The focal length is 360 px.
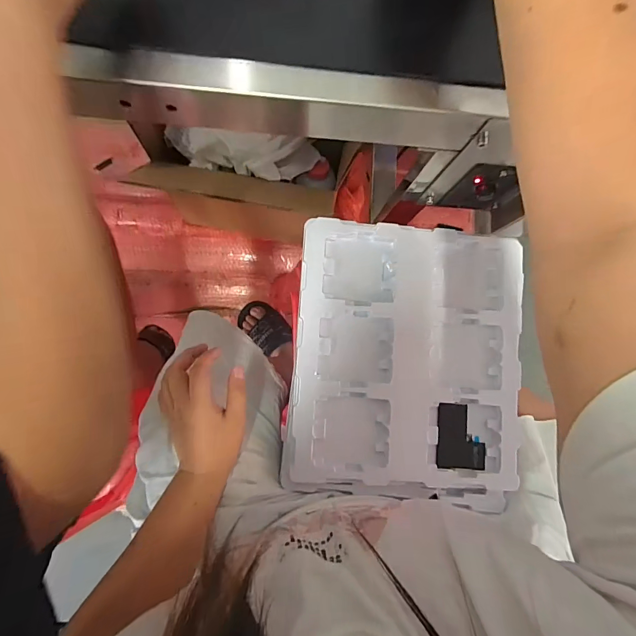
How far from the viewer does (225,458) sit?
382mm

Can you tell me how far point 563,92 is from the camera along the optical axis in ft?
0.594

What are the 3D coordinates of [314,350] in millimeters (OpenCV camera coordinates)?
(-4, 40, 439)

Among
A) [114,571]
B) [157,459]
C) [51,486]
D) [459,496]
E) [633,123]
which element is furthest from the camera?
[459,496]

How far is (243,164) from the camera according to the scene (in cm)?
70.5

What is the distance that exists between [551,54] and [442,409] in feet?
1.207

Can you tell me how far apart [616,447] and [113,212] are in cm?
103.6

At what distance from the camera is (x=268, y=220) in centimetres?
82.6

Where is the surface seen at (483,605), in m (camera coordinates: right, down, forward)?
(0.077, 0.133, 0.168)

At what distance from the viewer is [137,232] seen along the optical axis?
934mm

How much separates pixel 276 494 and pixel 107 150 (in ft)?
3.192

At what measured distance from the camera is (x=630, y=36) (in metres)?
0.165

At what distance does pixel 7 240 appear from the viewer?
169mm

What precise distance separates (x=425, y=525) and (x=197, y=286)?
0.857m

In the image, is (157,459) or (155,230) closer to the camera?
(157,459)

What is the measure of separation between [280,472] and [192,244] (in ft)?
2.317

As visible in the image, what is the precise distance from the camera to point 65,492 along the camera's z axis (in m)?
0.198

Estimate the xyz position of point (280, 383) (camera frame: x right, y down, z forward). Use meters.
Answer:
(-0.057, 0.100, 0.547)

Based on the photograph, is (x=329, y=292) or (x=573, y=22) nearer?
(x=573, y=22)

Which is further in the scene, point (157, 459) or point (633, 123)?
point (157, 459)

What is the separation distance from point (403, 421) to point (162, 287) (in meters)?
0.747

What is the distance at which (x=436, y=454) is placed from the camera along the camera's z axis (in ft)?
1.463

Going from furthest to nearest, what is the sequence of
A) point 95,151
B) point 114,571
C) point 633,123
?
point 95,151 > point 114,571 > point 633,123
